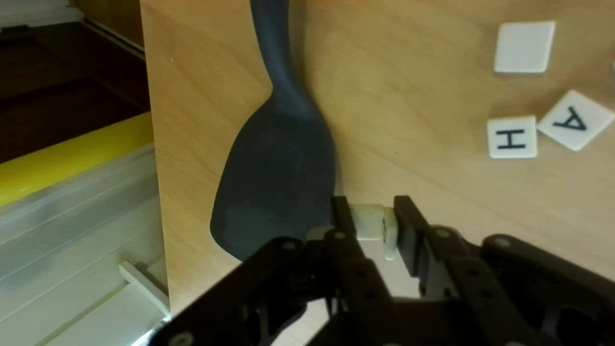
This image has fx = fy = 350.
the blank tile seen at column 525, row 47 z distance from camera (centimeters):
14.1
